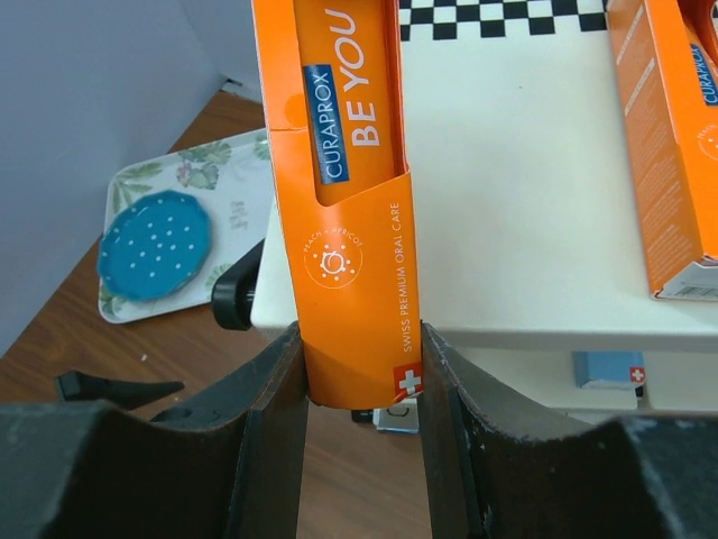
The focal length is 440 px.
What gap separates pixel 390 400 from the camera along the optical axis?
5.28 inches

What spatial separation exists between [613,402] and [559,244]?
0.720ft

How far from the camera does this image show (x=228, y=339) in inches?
25.49

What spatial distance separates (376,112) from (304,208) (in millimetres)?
35

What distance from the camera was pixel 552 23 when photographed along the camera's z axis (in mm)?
221

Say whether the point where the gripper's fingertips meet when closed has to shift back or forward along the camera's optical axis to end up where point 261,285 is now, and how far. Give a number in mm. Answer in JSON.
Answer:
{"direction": "forward", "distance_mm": 29}

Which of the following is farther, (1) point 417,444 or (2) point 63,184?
(2) point 63,184

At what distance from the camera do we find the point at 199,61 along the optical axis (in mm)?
846

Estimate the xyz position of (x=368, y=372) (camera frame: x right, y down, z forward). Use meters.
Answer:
(0.000, 0.028, 0.132)

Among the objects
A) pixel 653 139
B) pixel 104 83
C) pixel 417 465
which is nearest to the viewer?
pixel 653 139

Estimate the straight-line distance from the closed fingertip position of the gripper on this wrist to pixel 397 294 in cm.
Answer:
2.6

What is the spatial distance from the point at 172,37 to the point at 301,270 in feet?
2.76

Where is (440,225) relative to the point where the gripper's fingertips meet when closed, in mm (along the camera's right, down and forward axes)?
(31, -39, 32)

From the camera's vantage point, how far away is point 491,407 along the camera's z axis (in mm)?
76

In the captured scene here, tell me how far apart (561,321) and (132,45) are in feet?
2.71

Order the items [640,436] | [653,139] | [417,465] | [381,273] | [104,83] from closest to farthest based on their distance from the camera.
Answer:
[640,436], [381,273], [653,139], [417,465], [104,83]

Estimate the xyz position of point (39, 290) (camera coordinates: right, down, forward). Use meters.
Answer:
(-0.550, 0.023, 0.731)

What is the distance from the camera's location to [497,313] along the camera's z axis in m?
0.16

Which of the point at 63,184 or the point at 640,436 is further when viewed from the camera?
the point at 63,184

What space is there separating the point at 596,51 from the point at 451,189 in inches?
4.14

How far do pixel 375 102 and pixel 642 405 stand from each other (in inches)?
13.14

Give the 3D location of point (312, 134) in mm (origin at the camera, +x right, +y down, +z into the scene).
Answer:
(-15, -38, 119)

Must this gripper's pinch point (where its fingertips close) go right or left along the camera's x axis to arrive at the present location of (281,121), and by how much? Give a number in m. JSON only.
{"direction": "left", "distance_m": 0.022}

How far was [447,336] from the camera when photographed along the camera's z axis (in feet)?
0.55

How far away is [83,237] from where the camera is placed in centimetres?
76.5

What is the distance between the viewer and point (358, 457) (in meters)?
0.56

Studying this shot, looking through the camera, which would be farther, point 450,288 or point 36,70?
point 36,70
